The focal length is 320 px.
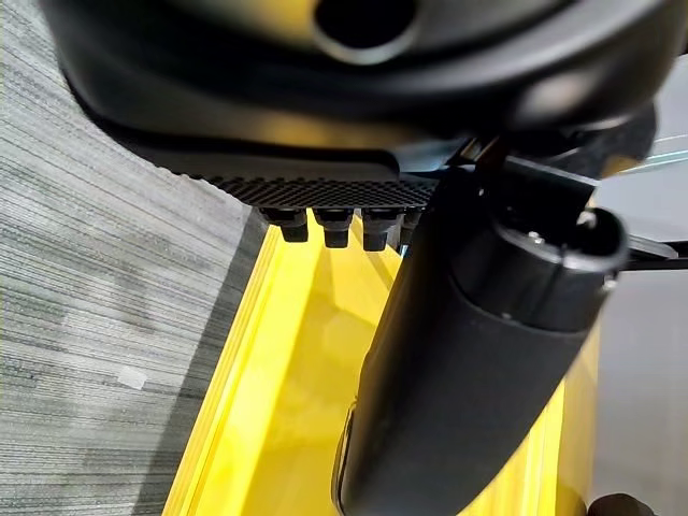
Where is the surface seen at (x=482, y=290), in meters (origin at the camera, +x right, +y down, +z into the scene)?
(0.025, 0.004, 0.065)

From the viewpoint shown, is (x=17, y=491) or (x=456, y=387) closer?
(x=456, y=387)

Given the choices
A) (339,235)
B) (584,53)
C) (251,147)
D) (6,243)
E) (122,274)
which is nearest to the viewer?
(584,53)

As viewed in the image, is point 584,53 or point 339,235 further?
point 339,235

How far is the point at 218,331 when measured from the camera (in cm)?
64.9

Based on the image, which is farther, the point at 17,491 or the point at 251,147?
the point at 17,491

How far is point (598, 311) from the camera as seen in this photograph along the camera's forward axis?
0.213 feet

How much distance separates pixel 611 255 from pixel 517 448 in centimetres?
5.6

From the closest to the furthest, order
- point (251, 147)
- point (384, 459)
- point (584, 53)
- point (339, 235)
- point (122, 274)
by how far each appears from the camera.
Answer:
point (584, 53) < point (251, 147) < point (384, 459) < point (339, 235) < point (122, 274)

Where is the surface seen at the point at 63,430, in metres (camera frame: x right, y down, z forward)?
(-0.431, 0.235, 0.469)

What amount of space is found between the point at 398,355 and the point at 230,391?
0.464 metres

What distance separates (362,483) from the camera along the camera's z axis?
0.356 ft

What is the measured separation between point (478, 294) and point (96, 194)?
612mm

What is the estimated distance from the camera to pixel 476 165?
63mm

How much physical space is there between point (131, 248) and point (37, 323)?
0.156 metres

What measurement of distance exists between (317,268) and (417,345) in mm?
524

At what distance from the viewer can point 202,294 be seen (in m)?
0.622

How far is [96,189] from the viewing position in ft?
1.615

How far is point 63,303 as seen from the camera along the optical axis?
467 mm

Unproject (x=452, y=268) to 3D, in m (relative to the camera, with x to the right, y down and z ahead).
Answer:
(0.019, 0.000, 0.067)

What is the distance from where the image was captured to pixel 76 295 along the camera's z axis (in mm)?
477

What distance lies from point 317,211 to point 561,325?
0.099 m

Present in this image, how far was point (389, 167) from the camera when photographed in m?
0.070
